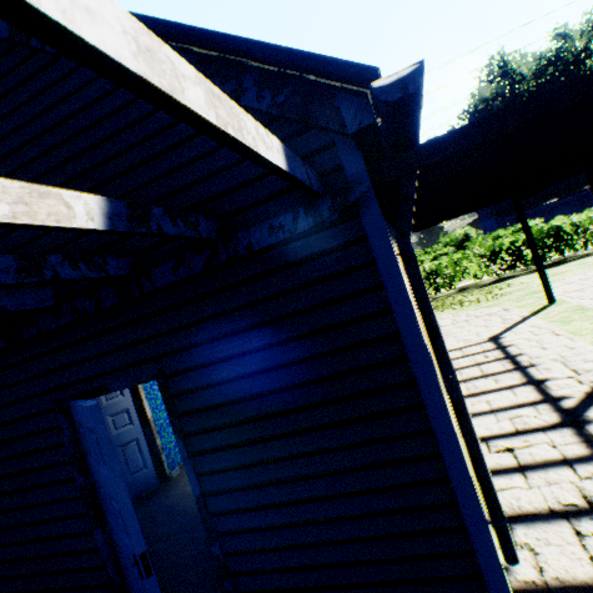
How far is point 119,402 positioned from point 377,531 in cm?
547

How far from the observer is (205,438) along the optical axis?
3162mm

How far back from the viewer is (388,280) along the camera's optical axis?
2.64 metres

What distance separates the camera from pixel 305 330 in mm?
2846

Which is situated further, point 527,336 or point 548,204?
point 548,204

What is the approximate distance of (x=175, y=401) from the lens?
3.20 m

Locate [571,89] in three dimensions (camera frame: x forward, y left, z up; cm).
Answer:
(252, -169, 128)

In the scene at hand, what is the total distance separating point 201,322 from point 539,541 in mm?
3198

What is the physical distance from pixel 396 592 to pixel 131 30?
3.49 metres

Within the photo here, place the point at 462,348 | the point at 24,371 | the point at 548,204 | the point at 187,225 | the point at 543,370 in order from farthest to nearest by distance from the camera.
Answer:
1. the point at 548,204
2. the point at 462,348
3. the point at 543,370
4. the point at 24,371
5. the point at 187,225

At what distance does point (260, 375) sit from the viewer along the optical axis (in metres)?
2.98

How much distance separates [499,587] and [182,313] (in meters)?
2.82

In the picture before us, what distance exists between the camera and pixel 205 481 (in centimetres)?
320

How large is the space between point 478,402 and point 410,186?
14.7 ft

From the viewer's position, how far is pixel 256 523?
123 inches

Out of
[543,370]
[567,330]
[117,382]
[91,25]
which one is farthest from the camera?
[567,330]

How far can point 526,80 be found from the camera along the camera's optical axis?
63935mm

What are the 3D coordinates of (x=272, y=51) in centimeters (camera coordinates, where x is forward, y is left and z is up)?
(221, 14, 137)

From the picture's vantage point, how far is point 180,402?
10.5 feet

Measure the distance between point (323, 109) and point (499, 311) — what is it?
38.4 feet

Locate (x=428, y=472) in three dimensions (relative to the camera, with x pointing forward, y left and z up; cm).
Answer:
(272, -87, -116)

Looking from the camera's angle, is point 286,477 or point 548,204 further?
point 548,204

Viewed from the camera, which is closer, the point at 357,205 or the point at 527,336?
the point at 357,205
